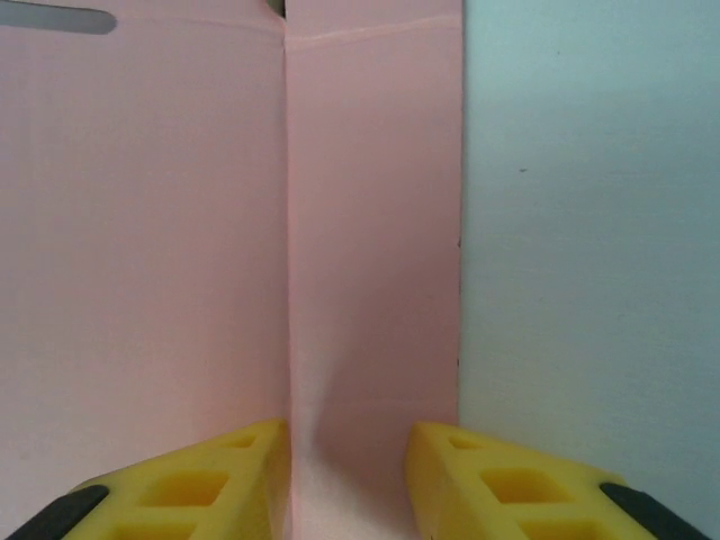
Q: I want to know how far pixel (x=420, y=122) is from the camera. [millimetres] Roughly is fine. Leave out the unit.
A: 85
Q: Depth reading at pixel (x=379, y=388)? [millimetres] Roughly is fine. Leave out the unit.
A: 90
Q: Could you estimate how far pixel (x=349, y=334) is from the camera? [millimetres] Roughly is fine. Leave out the unit.
A: 91
